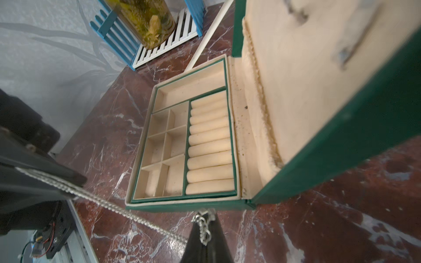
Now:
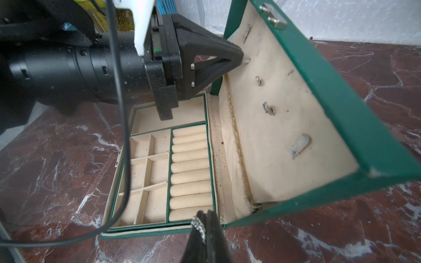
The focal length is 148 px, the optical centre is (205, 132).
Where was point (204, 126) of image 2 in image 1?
[224, 92]
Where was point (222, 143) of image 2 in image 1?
[246, 107]
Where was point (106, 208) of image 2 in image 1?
[130, 181]
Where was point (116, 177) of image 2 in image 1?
[139, 153]
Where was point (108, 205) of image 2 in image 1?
[132, 178]
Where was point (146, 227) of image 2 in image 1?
[163, 199]
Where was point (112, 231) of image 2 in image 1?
[134, 202]
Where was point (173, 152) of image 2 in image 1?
[191, 124]
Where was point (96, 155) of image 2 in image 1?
[130, 138]
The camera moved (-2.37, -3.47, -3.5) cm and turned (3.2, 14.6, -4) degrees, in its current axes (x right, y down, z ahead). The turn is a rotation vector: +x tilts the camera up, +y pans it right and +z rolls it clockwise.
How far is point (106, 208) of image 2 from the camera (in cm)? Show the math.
Same point in image 1: (130, 181)
Lens distortion: small, but non-square pixels can throw off triangulation
Depth by eye ≈ 21.7 cm
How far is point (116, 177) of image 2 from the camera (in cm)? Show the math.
Same point in image 1: (139, 153)
Lens distortion: small
Without the rotation = (139, 153) rotated by (-3.2, -14.6, 4) degrees = (84, 159)
Disparity in x = 84 − 116 = -32 px
Pixels from centre = 84 − 205 = -121 px
Depth = (focal length × move right − pixels from centre × move ahead) / disparity = (148 × (-2.37) − (-121) × (-3.5)) / (-32) = (-350.76 − 423.5) / (-32) = -774.26 / (-32) = 24.2 cm
